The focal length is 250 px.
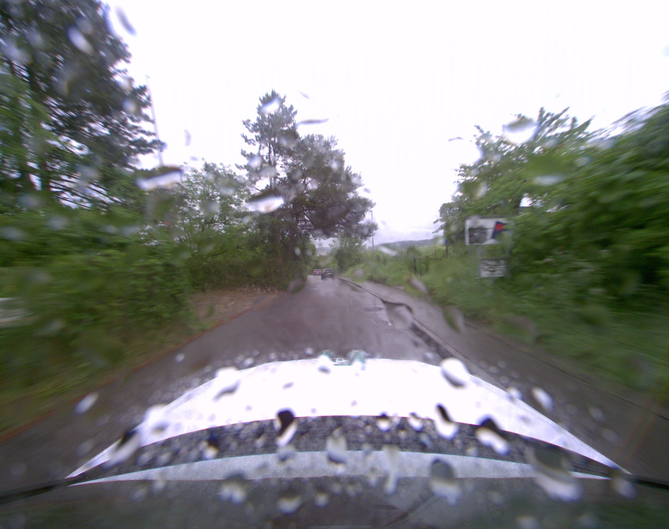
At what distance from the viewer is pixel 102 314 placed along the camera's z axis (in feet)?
12.3

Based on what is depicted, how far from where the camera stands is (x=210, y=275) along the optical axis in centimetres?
1465

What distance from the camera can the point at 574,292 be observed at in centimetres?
415

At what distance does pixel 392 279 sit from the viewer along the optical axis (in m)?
17.2

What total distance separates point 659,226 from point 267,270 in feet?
48.4

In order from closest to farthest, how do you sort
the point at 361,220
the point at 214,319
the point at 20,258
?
the point at 20,258, the point at 214,319, the point at 361,220

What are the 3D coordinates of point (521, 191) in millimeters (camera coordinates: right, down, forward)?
(5625, -2190, 7721)

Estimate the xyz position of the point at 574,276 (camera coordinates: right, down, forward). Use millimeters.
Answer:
(3994, 230, 4243)

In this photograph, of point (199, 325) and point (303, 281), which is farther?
point (303, 281)

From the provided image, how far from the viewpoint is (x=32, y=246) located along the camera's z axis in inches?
186

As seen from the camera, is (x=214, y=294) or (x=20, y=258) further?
(x=214, y=294)

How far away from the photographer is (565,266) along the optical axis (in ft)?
14.8

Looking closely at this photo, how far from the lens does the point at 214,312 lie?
8824 mm

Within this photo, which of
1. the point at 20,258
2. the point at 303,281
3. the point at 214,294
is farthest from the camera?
the point at 303,281

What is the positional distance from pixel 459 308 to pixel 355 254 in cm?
3614

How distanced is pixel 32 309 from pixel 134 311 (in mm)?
1239

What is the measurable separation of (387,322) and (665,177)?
5.35 m

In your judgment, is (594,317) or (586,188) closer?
(594,317)

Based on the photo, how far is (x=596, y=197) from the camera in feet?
13.4

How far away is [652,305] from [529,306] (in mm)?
1496

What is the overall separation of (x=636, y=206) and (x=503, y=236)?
2161mm

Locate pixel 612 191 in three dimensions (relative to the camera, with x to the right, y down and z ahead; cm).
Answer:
(428, -111, 393)

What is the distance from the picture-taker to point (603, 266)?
4.11 m
